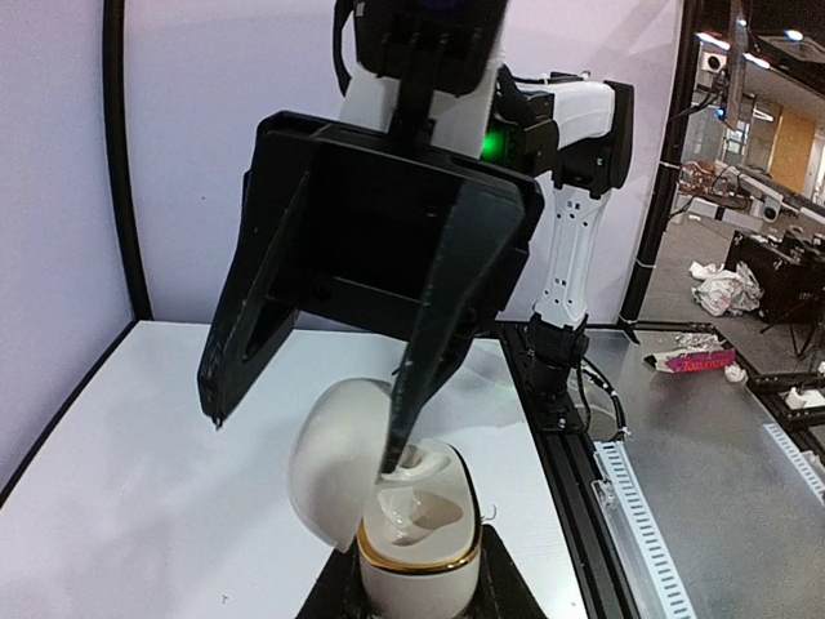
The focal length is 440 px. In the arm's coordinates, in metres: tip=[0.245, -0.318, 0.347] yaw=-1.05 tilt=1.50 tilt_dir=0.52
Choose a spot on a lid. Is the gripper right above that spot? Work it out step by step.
Lid: pixel (337, 457)
Where the gripper would land: (414, 546)
Error right in the picture ≈ -0.014 m
Error up in the picture ≈ -0.001 m
Picture right, in the arm's axes = (cos(yaw), sin(yaw)) = (cos(-1.05), sin(-1.05)) = (0.498, -0.867)
Picture up, in the arm's axes = (-sin(yaw), cos(yaw)) = (0.867, 0.498)
Move = error right * picture right + error up * picture up = -0.014 * (0.498, -0.867) + (-0.001) * (0.867, 0.498) = (-0.008, 0.012) m
New position = tip + move = (0.245, -0.318) + (-0.008, 0.012) = (0.237, -0.306) m
Distance to move = sqrt((-0.008)^2 + 0.012^2) = 0.014 m
Lined up (within 0.02 m)? 0.014 < 0.02, so yes
